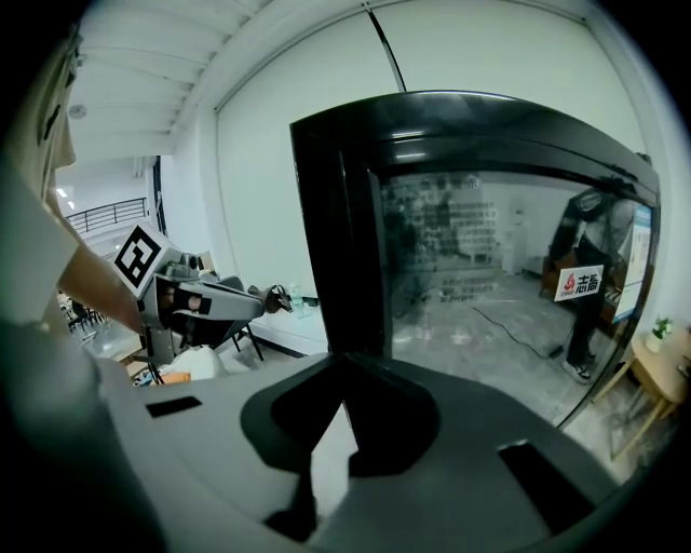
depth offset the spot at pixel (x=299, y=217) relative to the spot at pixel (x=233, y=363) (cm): -18.6
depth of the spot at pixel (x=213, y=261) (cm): 135.8
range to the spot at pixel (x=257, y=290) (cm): 131.4
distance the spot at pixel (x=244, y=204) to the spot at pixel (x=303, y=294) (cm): 92.1
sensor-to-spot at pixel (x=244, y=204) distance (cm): 119.6
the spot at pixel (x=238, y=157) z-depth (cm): 107.7
